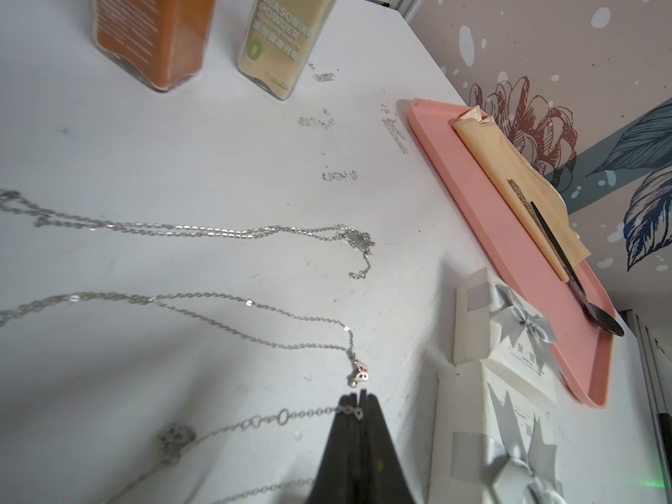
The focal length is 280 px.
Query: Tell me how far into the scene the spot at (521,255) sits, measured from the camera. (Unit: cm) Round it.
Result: About 34 centimeters.
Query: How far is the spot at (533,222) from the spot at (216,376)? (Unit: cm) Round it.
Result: About 43 centimeters.
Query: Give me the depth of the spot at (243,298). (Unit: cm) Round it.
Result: About 15 centimeters.
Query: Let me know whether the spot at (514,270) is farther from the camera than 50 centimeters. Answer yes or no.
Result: No.
